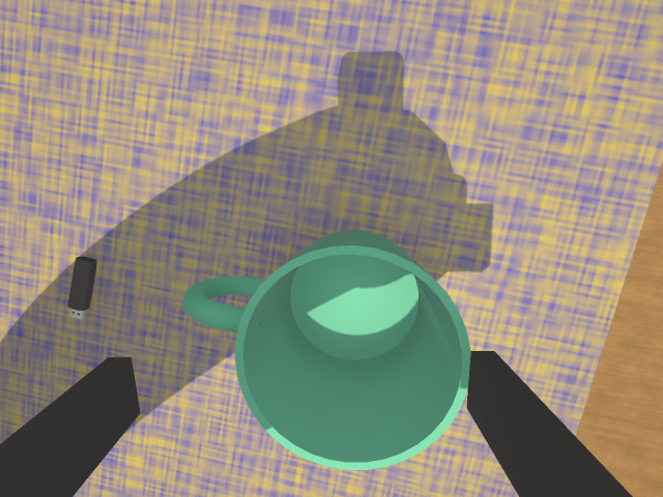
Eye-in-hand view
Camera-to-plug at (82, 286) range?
approximately 20.3 centimetres

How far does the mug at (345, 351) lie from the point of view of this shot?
approximately 19.8 centimetres

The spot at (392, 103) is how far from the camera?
approximately 18.3 centimetres

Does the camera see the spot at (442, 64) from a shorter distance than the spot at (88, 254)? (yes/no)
yes

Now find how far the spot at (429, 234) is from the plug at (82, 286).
approximately 21.5 centimetres

